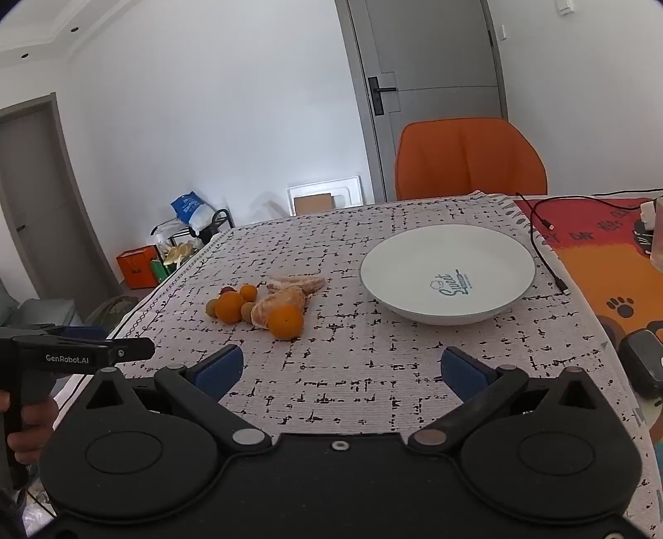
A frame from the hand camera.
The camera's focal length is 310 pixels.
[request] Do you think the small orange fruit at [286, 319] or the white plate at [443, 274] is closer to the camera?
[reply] The small orange fruit
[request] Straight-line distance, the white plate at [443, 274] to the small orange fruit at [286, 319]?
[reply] 198 mm
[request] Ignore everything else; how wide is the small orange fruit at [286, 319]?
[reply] 39 mm
